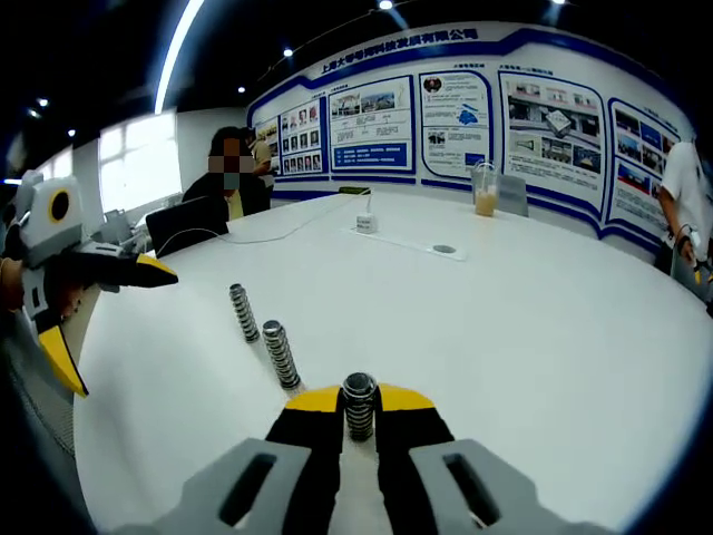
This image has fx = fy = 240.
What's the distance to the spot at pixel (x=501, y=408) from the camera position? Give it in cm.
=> 12.7 cm from the camera.
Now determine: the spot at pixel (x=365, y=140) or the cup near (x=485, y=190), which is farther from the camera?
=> The spot at pixel (x=365, y=140) is further away.
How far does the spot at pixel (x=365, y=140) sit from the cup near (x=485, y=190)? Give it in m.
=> Best guess: 2.125 m.
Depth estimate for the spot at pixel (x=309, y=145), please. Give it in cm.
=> Its depth is about 288.6 cm.
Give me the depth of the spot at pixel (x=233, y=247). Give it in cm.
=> Estimated at 45.7 cm.
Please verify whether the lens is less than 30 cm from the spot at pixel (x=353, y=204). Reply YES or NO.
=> NO
